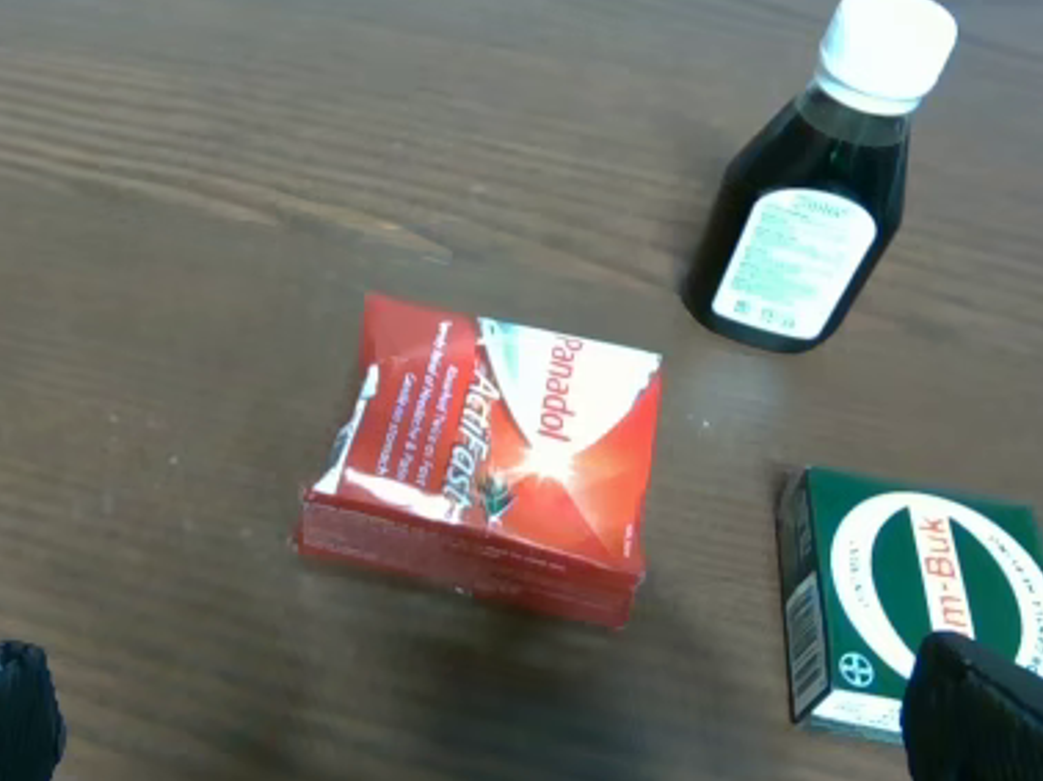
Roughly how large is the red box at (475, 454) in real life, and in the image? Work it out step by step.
Actual size ≈ 7.6 cm
Edges: (347, 425), (645, 493)
Size in pixels = √((645 − 347)² + (493 − 425)²) = 306 px
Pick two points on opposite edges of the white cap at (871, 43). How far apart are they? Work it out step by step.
Actual size ≈ 3.0 cm
Edges: (830, 23), (936, 76)
Size in pixels = √((936 − 830)² + (76 − 23)²) = 119 px
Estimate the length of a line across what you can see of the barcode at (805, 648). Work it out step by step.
Actual size ≈ 2.8 cm
Edges: (800, 584), (810, 702)
Size in pixels = √((810 − 800)² + (702 − 584)²) = 118 px
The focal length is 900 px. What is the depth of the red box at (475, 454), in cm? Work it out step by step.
Depth = focal length × actual size / size in pixels = 900 × 7.6 / 306 = 22.4 cm
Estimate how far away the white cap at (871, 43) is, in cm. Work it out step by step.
Depth = focal length × actual size / size in pixels = 900 × 3.0 / 119 = 22.7 cm
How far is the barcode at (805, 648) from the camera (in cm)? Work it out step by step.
Depth = focal length × actual size / size in pixels = 900 × 2.8 / 118 = 21.4 cm
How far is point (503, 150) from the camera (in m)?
0.356
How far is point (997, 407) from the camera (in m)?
0.292
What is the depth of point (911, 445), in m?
0.278
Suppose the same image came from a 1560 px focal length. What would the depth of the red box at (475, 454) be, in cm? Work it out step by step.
Depth = focal length × actual size / size in pixels = 1560 × 7.6 / 306 = 38.7 cm
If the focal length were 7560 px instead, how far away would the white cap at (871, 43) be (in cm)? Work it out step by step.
Depth = focal length × actual size / size in pixels = 7560 × 3.0 / 119 = 190.6 cm
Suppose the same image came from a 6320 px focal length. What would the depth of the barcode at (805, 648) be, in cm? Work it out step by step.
Depth = focal length × actual size / size in pixels = 6320 × 2.8 / 118 = 150.0 cm
